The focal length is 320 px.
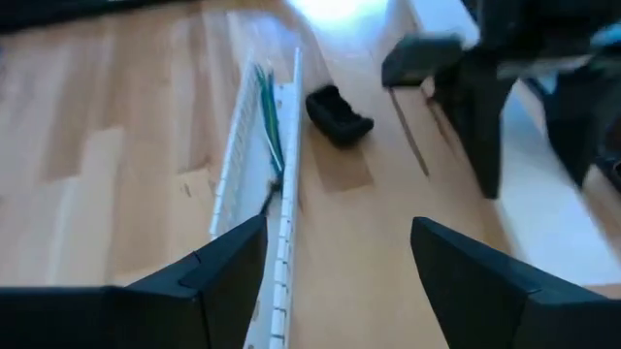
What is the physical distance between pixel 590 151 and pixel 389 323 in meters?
0.17

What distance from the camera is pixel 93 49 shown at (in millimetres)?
424

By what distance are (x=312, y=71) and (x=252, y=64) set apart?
0.07 metres

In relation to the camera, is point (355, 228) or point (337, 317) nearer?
point (337, 317)

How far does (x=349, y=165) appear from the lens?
0.29m

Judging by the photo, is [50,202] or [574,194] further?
[50,202]

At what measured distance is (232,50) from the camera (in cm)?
40.0

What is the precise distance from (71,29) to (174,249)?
41.6 cm

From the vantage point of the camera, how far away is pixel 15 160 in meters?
0.32

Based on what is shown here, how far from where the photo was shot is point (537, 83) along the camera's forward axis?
309 millimetres

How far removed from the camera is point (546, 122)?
8.86 inches

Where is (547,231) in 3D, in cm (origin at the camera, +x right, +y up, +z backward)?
(13.3, -3.1, -17.7)

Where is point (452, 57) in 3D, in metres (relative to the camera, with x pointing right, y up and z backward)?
(0.082, 0.070, -0.184)

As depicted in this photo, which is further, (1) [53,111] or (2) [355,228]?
(1) [53,111]

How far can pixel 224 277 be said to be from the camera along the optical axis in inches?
2.61

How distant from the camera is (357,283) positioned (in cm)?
23.2

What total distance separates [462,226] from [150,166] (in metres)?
0.29

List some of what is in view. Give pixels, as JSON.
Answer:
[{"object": "cables", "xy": [269, 126]}]
